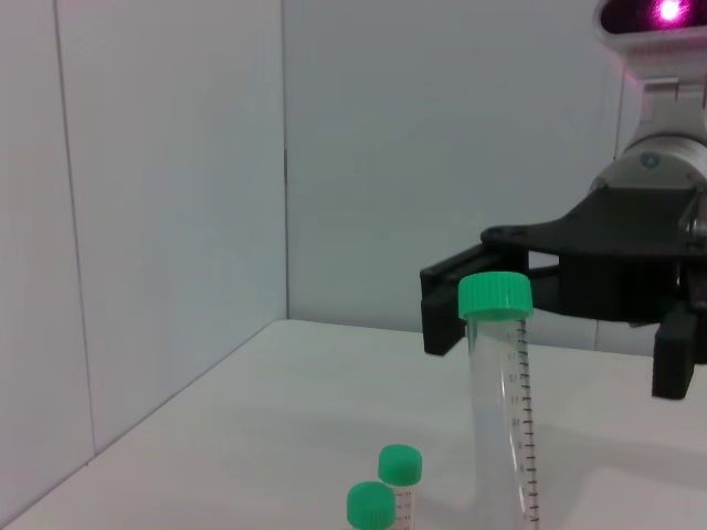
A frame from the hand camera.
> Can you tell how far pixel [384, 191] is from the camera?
approx. 84.7 cm
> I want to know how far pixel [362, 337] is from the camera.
approx. 84.0 cm
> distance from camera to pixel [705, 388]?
approx. 71.3 cm
